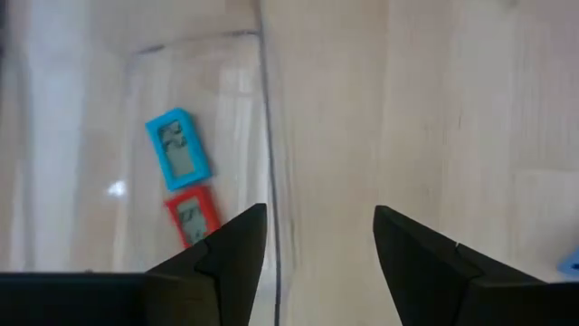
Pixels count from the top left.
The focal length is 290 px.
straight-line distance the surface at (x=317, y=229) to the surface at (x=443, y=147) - 4.6 in
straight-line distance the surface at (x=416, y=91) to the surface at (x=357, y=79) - 1.8 in
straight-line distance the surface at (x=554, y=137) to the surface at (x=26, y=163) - 18.3 in
